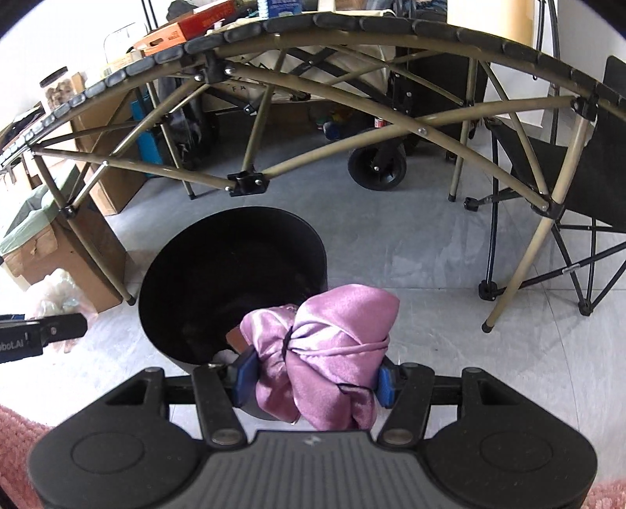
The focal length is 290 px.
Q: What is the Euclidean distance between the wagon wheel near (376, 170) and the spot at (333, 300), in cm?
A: roughly 71.1 cm
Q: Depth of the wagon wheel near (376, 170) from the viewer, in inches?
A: roughly 29.2 in
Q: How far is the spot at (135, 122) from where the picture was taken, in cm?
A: roughly 53.8 cm
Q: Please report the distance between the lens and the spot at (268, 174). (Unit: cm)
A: roughly 32.5 cm
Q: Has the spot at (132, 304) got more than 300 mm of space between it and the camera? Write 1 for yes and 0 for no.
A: 1
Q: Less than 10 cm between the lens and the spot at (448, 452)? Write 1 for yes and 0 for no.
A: 1
